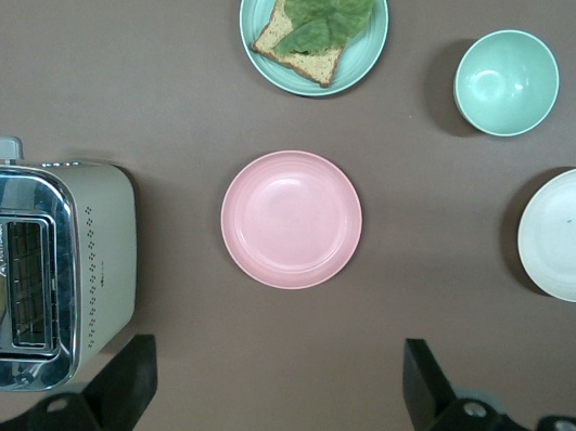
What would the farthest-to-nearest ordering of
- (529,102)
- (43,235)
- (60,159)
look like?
1. (60,159)
2. (529,102)
3. (43,235)

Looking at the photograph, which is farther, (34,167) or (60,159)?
(60,159)

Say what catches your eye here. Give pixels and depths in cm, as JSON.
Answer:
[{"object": "pink plate", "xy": [290, 219], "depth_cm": 61.5}]

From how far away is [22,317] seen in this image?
0.481 m

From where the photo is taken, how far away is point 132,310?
63.3cm

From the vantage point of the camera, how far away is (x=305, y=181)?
60.6cm

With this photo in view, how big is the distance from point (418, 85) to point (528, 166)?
20.1 centimetres

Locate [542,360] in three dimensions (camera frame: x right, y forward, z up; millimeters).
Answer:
(392, 631, -223)

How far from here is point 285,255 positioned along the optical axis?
0.623 meters

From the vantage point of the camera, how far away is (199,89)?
0.595 meters

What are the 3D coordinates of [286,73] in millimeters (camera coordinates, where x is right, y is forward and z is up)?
(-1, 577, 198)

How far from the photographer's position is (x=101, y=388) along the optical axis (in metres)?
0.119

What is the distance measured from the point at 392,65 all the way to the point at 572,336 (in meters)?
0.492

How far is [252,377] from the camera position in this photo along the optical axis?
65.8 centimetres

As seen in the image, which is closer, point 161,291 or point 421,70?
point 421,70

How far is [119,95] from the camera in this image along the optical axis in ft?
1.973

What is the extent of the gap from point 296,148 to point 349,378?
1.183ft

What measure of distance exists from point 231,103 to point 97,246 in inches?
10.25
